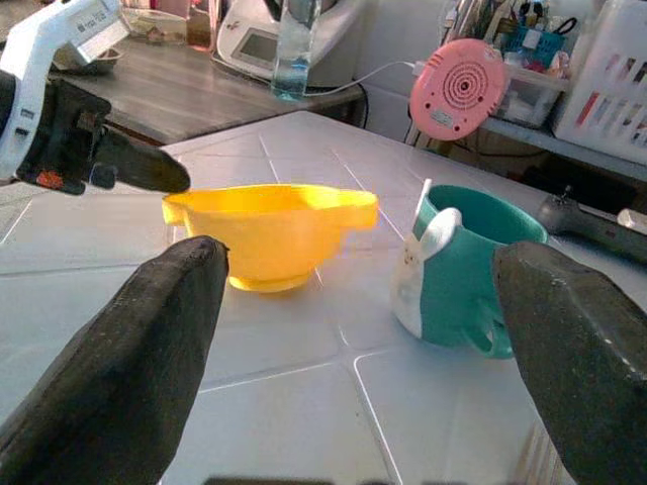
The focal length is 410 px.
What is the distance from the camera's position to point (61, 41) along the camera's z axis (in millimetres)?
216

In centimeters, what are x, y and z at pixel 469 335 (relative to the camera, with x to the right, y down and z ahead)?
(8.9, 6.2, 24.6)

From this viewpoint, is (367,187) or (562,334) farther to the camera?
(367,187)

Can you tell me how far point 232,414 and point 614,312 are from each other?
7.27 inches

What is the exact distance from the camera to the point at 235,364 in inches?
9.10

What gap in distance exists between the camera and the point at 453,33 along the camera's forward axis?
0.638m

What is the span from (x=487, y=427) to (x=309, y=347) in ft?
0.371

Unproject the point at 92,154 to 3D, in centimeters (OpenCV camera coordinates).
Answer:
(-13.3, -4.6, 23.5)

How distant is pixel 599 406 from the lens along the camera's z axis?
0.063 meters

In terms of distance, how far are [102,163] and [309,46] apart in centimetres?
61.7

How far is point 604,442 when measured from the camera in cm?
6.3

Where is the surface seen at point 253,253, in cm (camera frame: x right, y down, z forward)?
(-4.1, 1.1, 24.3)

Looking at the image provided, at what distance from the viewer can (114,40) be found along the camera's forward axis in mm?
241

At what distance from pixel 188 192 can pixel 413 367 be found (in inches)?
7.56

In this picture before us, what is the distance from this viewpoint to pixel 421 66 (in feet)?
2.563

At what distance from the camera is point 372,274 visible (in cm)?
34.2

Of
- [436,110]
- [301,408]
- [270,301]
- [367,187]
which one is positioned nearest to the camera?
[301,408]

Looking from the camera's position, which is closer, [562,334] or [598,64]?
[562,334]

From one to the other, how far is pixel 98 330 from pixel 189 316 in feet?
0.056

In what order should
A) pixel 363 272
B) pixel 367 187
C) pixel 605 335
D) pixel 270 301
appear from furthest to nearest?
pixel 367 187 > pixel 363 272 > pixel 270 301 > pixel 605 335

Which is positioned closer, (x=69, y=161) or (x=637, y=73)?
(x=69, y=161)

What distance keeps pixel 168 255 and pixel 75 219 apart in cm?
28.4

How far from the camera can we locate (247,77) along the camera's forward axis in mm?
910
